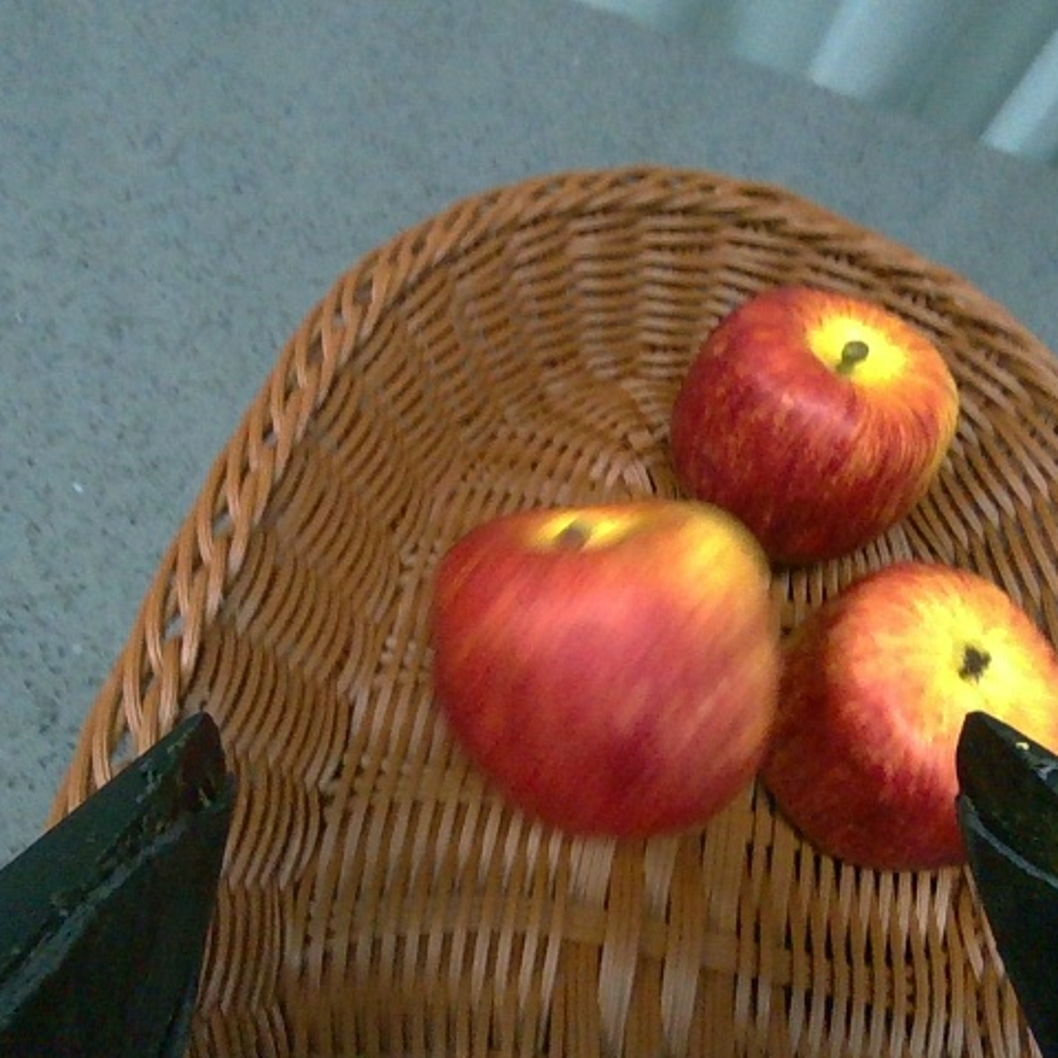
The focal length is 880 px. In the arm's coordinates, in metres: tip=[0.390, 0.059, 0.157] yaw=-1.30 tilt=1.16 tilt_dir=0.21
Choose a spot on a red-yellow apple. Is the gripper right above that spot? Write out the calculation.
Red-yellow apple: pixel (920, 644)
Spot straight below the gripper: (435, 947)
Error right in the picture ~ 0.095 m
Error up in the picture ~ 0.054 m
Picture right, in the arm's axes = (cos(yaw), sin(yaw)) = (cos(-1.30), sin(-1.30)) = (0.267, -0.964)
Picture up, in the arm's axes = (-sin(yaw), cos(yaw)) = (0.964, 0.267)
Move = error right * picture right + error up * picture up = 0.095 * (0.267, -0.964) + 0.054 * (0.964, 0.267) = (0.077, -0.077) m
New position = tip + move = (0.390, 0.059) + (0.077, -0.077) = (0.467, -0.018) m
Distance to move = sqrt(0.077**2 + (-0.077)**2) = 0.109 m
Lined up (within 0.02 m)? 0.109 >= 0.02, so no
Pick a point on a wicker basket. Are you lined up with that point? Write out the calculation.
Wicker basket: pixel (488, 369)
Spot straight below the gripper: (435, 947)
Error right in the picture ~ 0.004 m
Error up in the picture ~ 0.162 m
Picture right, in the arm's axes = (cos(yaw), sin(yaw)) = (cos(-1.30), sin(-1.30)) = (0.267, -0.964)
Picture up, in the arm's axes = (-sin(yaw), cos(yaw)) = (0.964, 0.267)
Move = error right * picture right + error up * picture up = 0.004 * (0.267, -0.964) + 0.162 * (0.964, 0.267) = (0.157, 0.039) m
New position = tip + move = (0.390, 0.059) + (0.157, 0.039) = (0.547, 0.098) m
Distance to move = sqrt(0.157**2 + 0.039**2) = 0.162 m
Lined up (within 0.02 m)? 0.162 >= 0.02, so no
